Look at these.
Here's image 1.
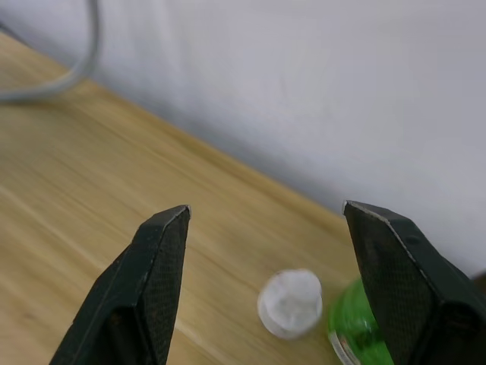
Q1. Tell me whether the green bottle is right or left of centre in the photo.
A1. Right.

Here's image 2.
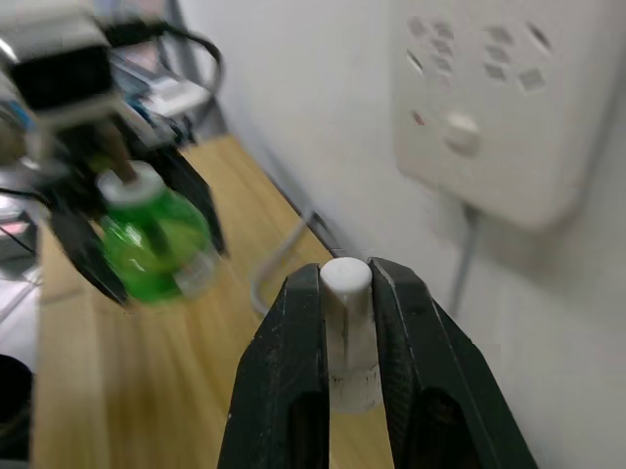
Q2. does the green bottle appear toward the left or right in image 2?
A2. Left.

